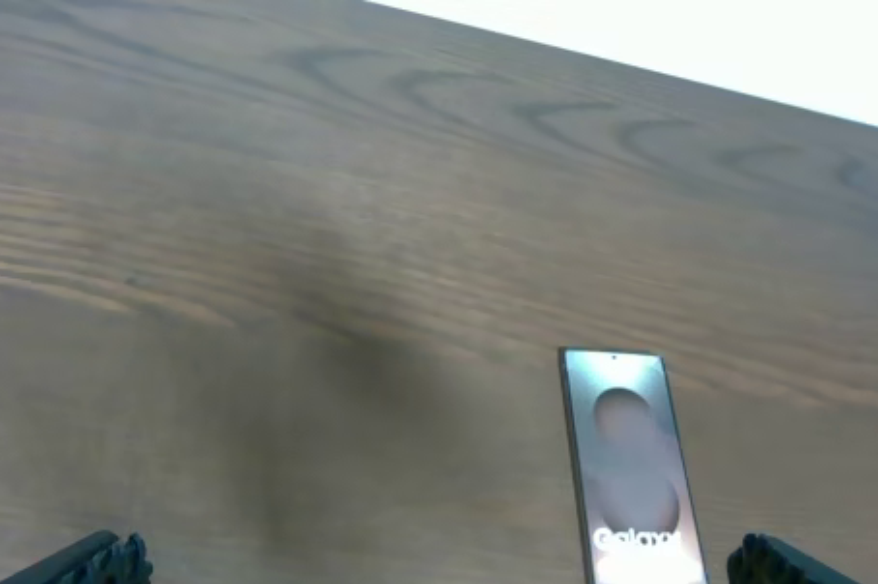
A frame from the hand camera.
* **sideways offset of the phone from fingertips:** 12 centimetres to the right
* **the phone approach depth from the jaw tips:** 25 centimetres
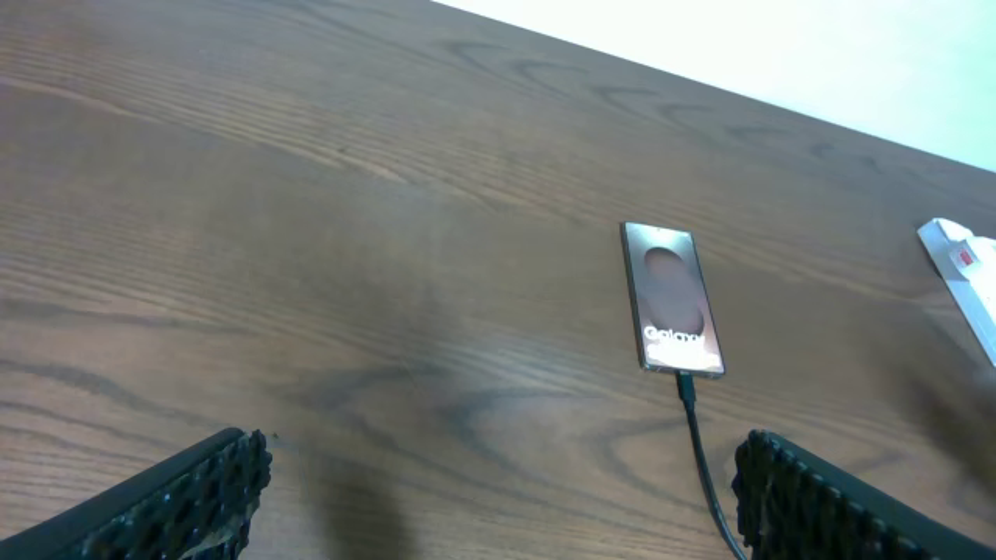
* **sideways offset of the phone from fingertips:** 16 centimetres to the right
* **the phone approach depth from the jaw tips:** 33 centimetres
